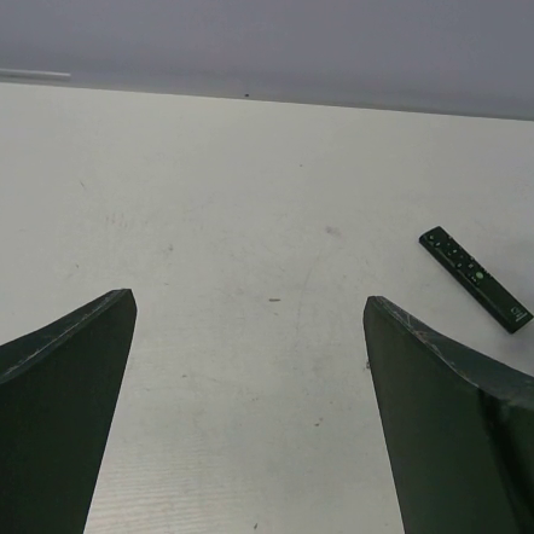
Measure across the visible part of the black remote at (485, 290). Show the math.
Real span ≈ 14.9 cm
Endpoints: (425, 232), (523, 326)
Span in pixels = sqrt((523 - 425)^2 + (326 - 232)^2) = 136 px
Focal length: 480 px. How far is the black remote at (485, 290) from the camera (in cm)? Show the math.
Distance = focal length * real span / span in pixels = 480 * 14.9 / 136 = 52.6 cm
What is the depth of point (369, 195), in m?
0.622
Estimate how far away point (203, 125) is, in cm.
64.8
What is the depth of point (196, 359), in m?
0.435
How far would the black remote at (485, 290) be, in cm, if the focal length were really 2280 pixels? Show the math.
Distance = focal length * real span / span in pixels = 2280 * 14.9 / 136 = 249.8 cm
